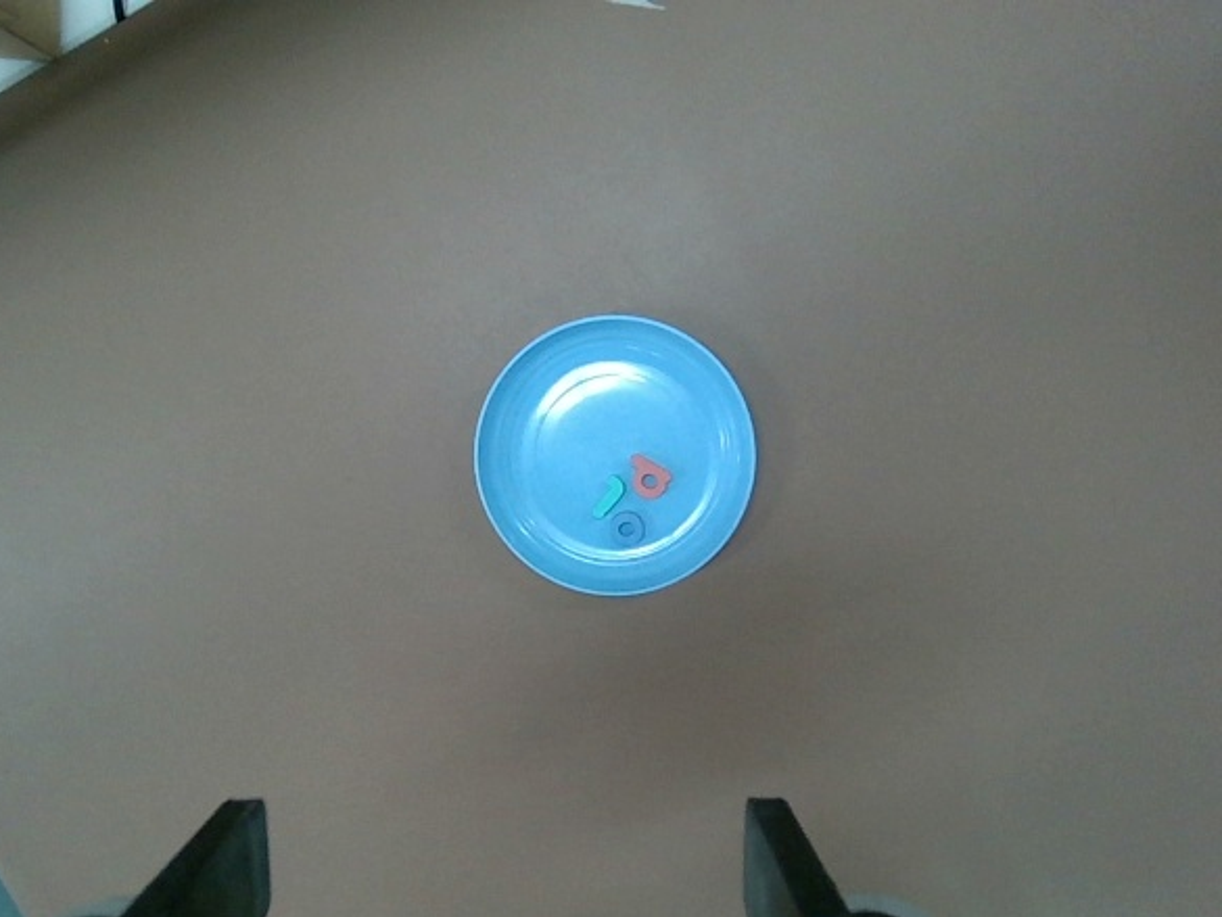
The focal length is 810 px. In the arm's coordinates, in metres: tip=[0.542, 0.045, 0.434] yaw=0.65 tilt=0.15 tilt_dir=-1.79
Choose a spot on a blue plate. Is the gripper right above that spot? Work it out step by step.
Blue plate: at (617, 454)
Going straight down, the gripper lands at: (617, 484)
Gap right in the picture ≈ 0.000 m
Gap up in the picture ≈ 0.021 m
Picture right, in the arm's axes = (cos(yaw), sin(yaw)) = (cos(0.65), sin(0.65)) = (0.796, 0.605)
Picture up, in the arm's axes = (-sin(yaw), cos(yaw)) = (-0.605, 0.796)
Move = gap right × picture right + gap up × picture up = 0.000 × (0.796, 0.605) + 0.021 × (-0.605, 0.796) = (-0.013, 0.017) m
Goal = tip + move = (0.542, 0.045) + (-0.013, 0.017) = (0.529, 0.062) m
Length of the move = √((-0.013)² + 0.017²) = 0.021 m
Lined up (within 0.02 m)? 0.021 ≥ 0.02, so no
